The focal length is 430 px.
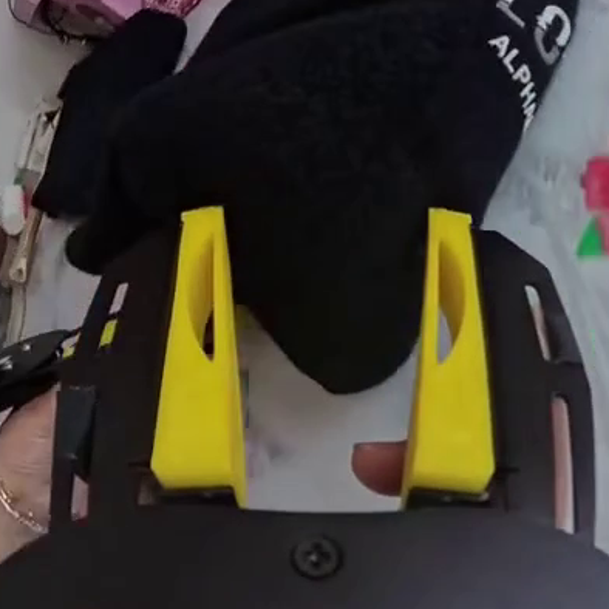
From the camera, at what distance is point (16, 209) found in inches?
34.89

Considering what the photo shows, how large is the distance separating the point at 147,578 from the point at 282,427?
0.727 feet

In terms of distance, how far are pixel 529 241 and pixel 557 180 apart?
0.116 ft

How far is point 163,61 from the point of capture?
0.486m

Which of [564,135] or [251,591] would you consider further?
[564,135]

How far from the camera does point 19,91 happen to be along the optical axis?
81.9 cm

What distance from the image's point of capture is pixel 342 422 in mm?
240

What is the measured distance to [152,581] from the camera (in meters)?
0.048

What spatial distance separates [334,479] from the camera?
0.771 ft

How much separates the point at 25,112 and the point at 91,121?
0.582 meters

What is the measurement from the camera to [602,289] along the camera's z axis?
16.9cm

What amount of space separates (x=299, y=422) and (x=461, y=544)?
0.699 feet

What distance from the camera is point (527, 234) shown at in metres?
0.196

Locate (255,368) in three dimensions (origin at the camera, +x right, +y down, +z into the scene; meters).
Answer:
(-0.032, 0.043, 0.291)

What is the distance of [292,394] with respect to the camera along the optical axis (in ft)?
0.876

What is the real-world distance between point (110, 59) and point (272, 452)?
1.815 ft

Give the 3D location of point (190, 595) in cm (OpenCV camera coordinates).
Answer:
(-1.4, 3.7, 4.7)

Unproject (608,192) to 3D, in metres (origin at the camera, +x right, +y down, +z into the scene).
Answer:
(0.145, -0.047, 0.172)

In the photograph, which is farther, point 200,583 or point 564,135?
point 564,135

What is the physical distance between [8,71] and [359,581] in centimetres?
116.5

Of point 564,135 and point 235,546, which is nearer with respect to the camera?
point 235,546
